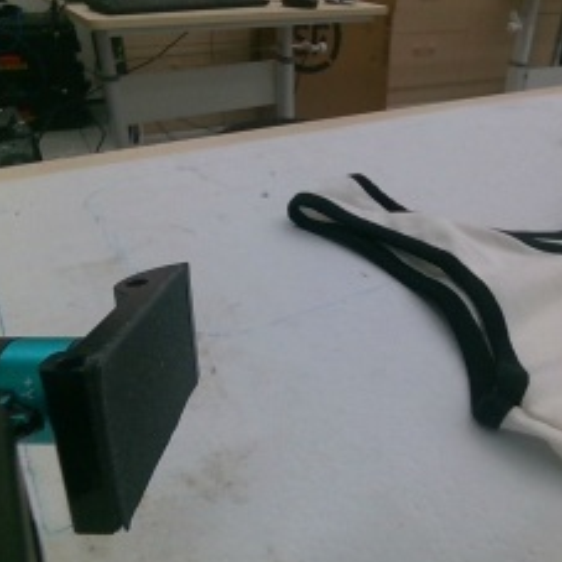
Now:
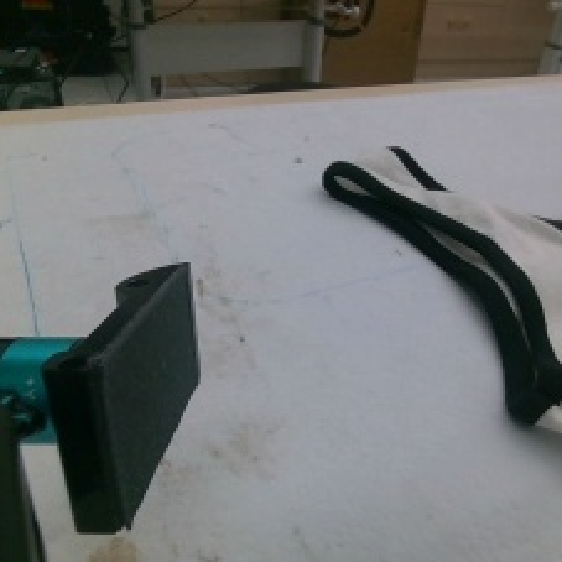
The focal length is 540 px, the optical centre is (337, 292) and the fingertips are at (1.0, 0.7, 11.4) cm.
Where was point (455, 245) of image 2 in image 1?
[417, 263]
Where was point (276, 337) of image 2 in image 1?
[246, 366]
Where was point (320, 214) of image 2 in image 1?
[287, 244]
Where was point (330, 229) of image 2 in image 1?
[296, 257]
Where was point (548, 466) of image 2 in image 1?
[513, 466]
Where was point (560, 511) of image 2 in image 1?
[526, 508]
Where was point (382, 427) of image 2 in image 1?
[352, 442]
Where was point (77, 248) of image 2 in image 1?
[51, 297]
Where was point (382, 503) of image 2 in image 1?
[353, 516]
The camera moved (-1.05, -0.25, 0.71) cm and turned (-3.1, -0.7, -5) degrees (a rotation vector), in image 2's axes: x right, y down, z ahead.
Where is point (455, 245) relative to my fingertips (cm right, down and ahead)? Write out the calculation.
Same point in image 1: (417, 263)
Lens distortion: small
Without the rotation = (417, 263) rotated by (3.1, 0.7, 5) degrees = (428, 241)
Disparity in x = 428 - 455 = -27 px
Pixels from centre = 428 - 337 = 91 px
Depth = (focal length * move right - pixels from centre * move ahead) / disparity = (540 * (-1.05) - 91 * 0.71) / (-27) = (-567 - 64.61) / (-27) = -631.61 / (-27) = 23.4 cm
Right of the camera = (x - centre x) * depth / focal length = (455 - 337) * 23.4 / 540 = 5.1 cm
Down from the camera = (y - centre y) * depth / focal length = (245 - 292) * 23.4 / 540 = -2.0 cm
Offset = (right, down, depth) - fingertips = (5.1, -2.0, 23.4) - (1.0, 0.7, 11.4) = (4.1, -2.7, 12.0) cm
Between the fingers? no
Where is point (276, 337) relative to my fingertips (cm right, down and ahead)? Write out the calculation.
Same point in image 1: (246, 366)
Lens distortion: small
Without the rotation = (246, 366) rotated by (3.1, 0.7, 5) degrees = (248, 328)
Disparity in x = 248 - 276 = -28 px
Pixels from centre = 248 - 337 = -89 px
Depth = (focal length * move right - pixels from centre * move ahead) / disparity = (540 * (-1.05) - (-89) * 0.71) / (-28) = (-567 - (-63.19)) / (-28) = -503.81 / (-28) = 18.0 cm
Right of the camera = (x - centre x) * depth / focal length = (276 - 337) * 18.0 / 540 = -2.0 cm
Down from the camera = (y - centre y) * depth / focal length = (337 - 292) * 18.0 / 540 = 1.5 cm
Offset = (right, down, depth) - fingertips = (-2.0, 1.5, 18.0) - (1.0, 0.7, 11.4) = (-3.0, 0.8, 6.6) cm
Between the fingers? no
